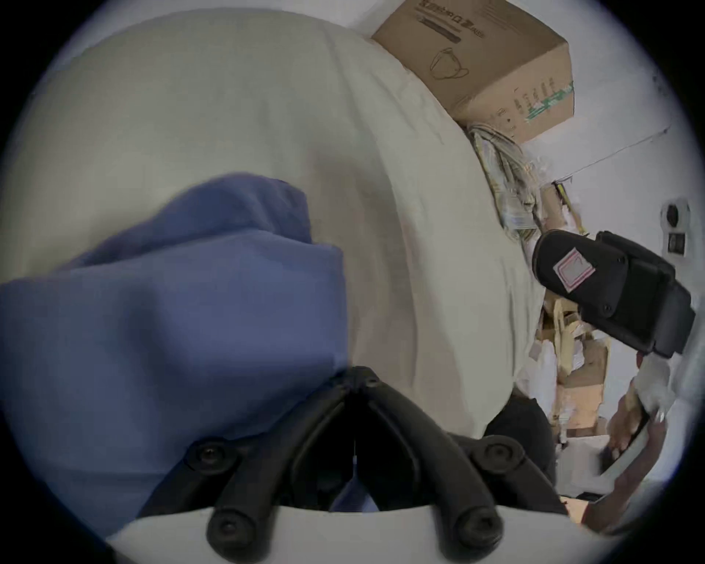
The estimated depth of the surface at (x=466, y=190) from the camera is 10.1 inches.
Looking through the camera, the surface at (x=307, y=127) is about 4.9 inches away.
Depth comparison of the surface at (x=369, y=248) and the surface at (x=473, y=227): the farther is the surface at (x=473, y=227).
The surface at (x=312, y=201) appears at a camera distance of 4.6 inches.
